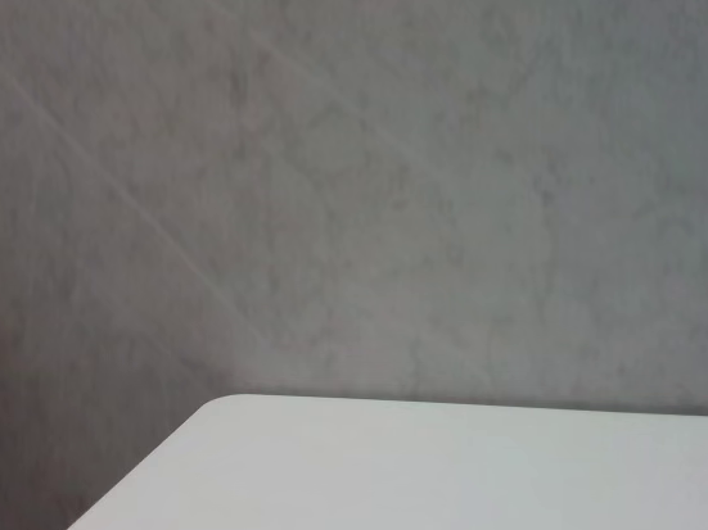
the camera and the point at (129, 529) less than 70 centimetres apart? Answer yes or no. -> Yes
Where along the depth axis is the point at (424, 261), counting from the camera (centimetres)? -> 51.0 centimetres
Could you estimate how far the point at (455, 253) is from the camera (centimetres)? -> 50.2 centimetres
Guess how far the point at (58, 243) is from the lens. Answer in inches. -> 24.0 inches
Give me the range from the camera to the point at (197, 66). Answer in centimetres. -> 52.5 centimetres
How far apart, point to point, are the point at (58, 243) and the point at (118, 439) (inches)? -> 6.7 inches
